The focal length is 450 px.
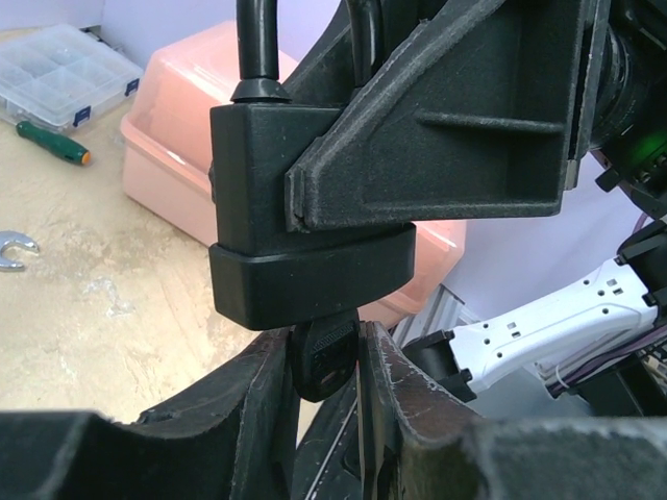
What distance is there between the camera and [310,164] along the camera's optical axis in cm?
8.9

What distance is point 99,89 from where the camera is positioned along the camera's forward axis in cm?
65.1

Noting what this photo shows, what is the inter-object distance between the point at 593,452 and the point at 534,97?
0.115m

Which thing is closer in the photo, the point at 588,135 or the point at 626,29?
the point at 588,135

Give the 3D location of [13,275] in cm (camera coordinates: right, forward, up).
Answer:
(-32.7, 46.8, -2.6)

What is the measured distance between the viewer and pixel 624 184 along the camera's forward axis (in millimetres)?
226

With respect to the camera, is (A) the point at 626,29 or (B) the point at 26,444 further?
(A) the point at 626,29

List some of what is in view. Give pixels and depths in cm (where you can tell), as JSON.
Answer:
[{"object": "key", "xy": [322, 359], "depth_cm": 11.7}, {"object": "green screwdriver", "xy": [36, 133], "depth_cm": 57.6}, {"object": "clear organizer box", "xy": [51, 73]}, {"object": "padlock", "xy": [270, 208], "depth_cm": 9.4}]

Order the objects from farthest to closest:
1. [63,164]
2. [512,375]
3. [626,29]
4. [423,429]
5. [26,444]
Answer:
[512,375]
[63,164]
[626,29]
[423,429]
[26,444]

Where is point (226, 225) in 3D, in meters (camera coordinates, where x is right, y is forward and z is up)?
(-0.023, 0.100, 0.005)

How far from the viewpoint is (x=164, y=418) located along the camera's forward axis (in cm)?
6.9

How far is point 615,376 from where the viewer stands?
72.1cm

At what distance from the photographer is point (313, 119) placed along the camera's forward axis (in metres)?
0.094

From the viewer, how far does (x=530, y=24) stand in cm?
12.1

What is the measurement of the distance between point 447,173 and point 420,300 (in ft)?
1.509

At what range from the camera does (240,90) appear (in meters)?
0.096

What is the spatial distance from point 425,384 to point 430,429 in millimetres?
26

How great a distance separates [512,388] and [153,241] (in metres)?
0.589
